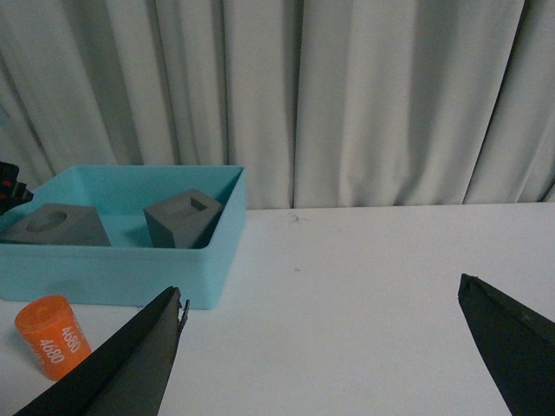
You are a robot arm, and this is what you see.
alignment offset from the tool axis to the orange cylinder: left: 9.0 inches / down: 7.4 inches
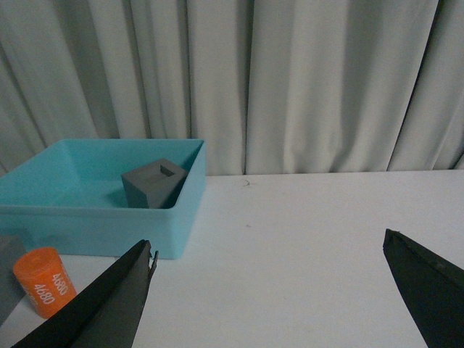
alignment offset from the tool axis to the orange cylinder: left: 9.1 inches / down: 7.4 inches
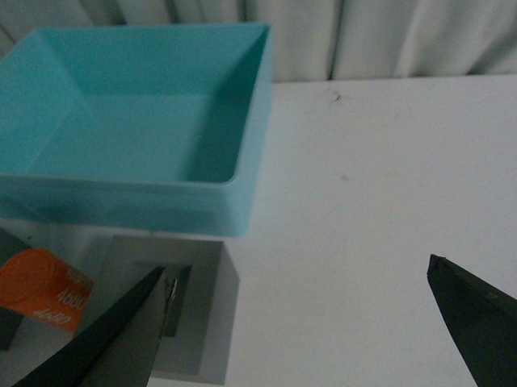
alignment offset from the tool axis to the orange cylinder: left: 6.6 inches / down: 4.1 inches
